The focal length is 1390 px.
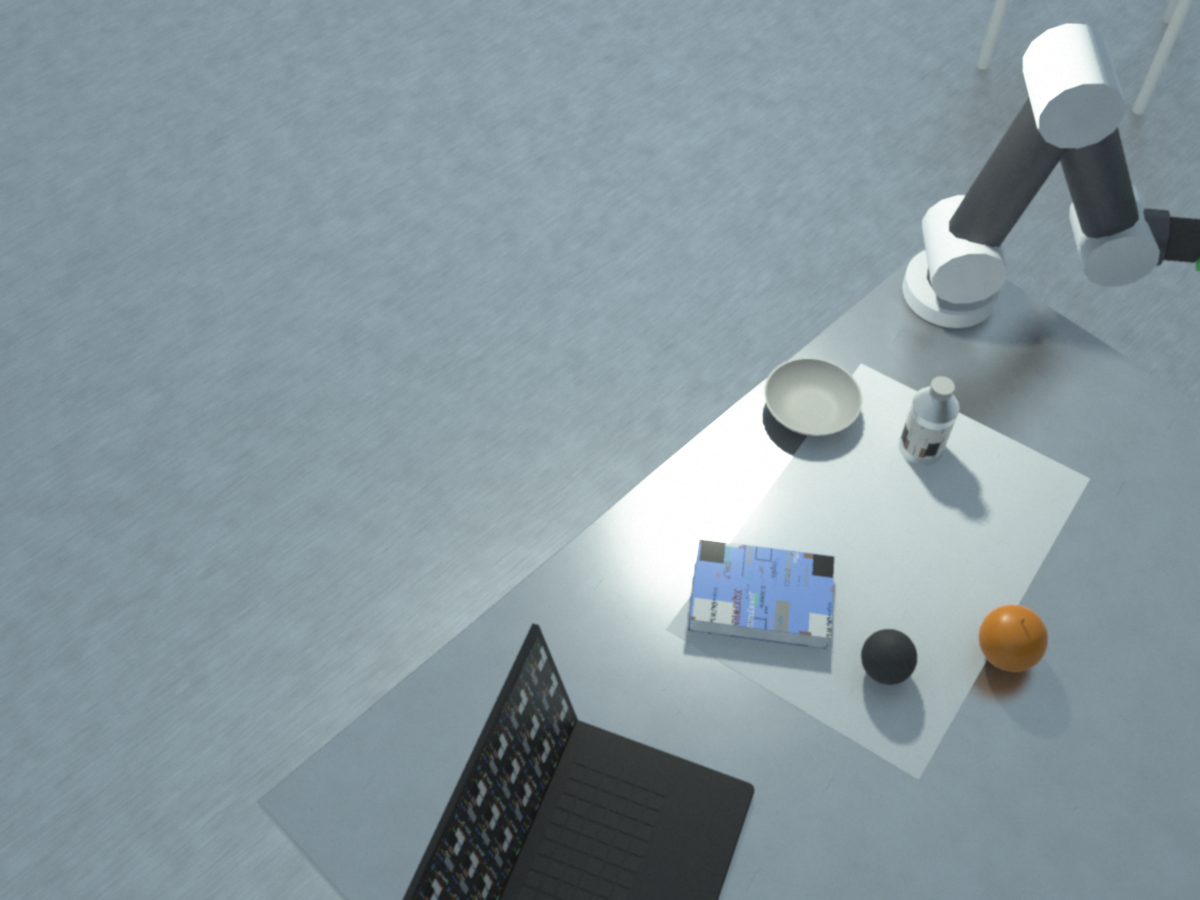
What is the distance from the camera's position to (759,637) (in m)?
1.73

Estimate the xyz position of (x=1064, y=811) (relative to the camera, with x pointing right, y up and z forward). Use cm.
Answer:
(53.6, -41.7, 160.8)

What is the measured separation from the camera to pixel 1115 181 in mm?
1878

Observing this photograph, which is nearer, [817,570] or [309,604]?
[817,570]

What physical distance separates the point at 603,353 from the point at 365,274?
544mm

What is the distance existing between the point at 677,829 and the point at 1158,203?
218.1cm

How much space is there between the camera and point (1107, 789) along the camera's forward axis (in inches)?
63.98

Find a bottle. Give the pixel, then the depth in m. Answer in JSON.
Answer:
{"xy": [929, 423], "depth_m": 1.817}

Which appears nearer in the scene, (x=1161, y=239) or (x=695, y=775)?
(x=695, y=775)

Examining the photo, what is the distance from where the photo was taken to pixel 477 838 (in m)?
1.44

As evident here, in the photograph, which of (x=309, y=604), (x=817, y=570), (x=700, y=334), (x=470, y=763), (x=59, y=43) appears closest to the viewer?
(x=470, y=763)

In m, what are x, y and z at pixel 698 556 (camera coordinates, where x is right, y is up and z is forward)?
(0.124, -0.135, 1.763)

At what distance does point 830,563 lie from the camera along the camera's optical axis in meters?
1.76

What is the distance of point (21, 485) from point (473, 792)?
5.124ft

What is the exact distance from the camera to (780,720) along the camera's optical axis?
1.67m

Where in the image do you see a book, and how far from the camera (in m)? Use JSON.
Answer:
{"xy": [762, 594], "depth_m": 1.733}

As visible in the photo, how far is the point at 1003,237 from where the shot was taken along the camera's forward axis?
1.93 m

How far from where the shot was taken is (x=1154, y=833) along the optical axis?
5.234 ft

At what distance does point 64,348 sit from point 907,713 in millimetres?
1912
